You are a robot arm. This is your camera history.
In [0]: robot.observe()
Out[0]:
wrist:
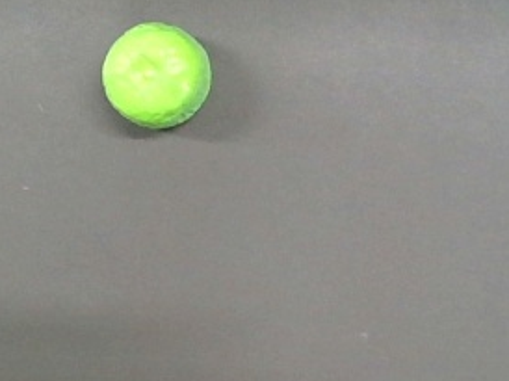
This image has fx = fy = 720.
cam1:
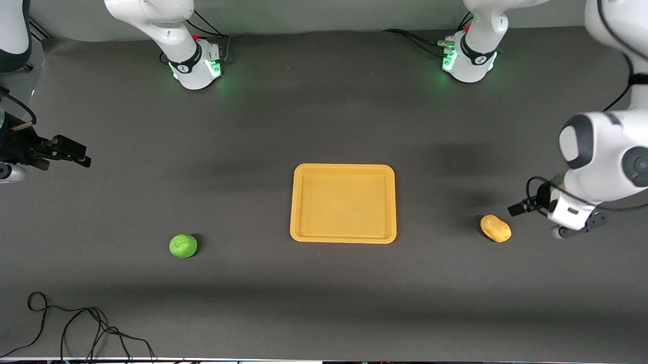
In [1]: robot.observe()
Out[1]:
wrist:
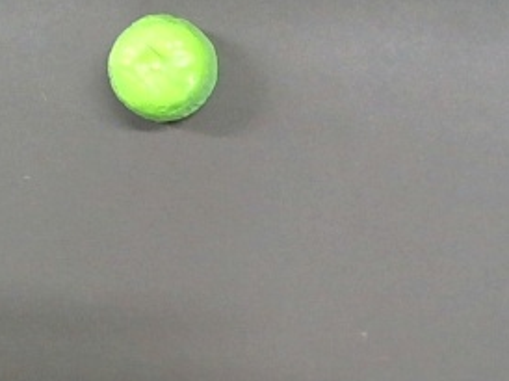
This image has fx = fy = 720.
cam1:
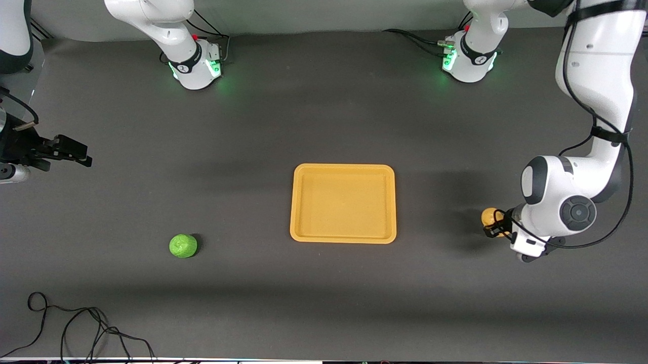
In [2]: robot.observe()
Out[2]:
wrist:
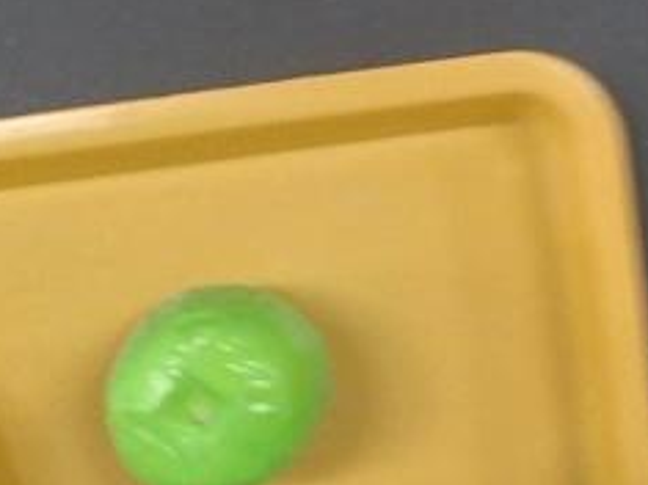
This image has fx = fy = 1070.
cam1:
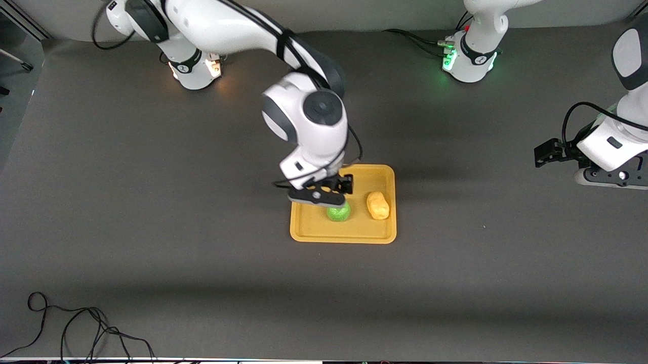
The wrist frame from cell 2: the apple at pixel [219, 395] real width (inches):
3
